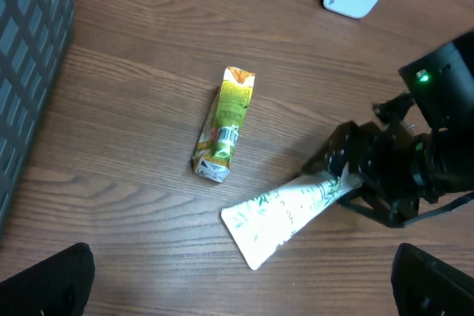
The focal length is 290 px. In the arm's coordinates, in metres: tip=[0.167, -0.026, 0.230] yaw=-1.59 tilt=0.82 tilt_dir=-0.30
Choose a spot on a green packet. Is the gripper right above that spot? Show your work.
Green packet: at (212, 158)
Going straight down, the gripper lands at: (172, 254)
Error right in the image ~ 0.030 m
Error up in the image ~ 0.100 m
Image right, in the arm's axes = (cos(yaw), sin(yaw)) = (cos(-1.59), sin(-1.59)) = (-0.019, -1.000)
Image up, in the arm's axes = (-sin(yaw), cos(yaw)) = (1.000, -0.019)
Move = error right * image right + error up * image up = 0.030 * (-0.019, -1.000) + 0.100 * (1.000, -0.019) = (0.099, -0.032) m
Goal = tip + move = (0.167, -0.026) + (0.099, -0.032) = (0.266, -0.058) m
Length of the move = sqrt(0.099**2 + (-0.032)**2) = 0.104 m
Lined up (within 0.02 m)? 0.104 >= 0.02, so no
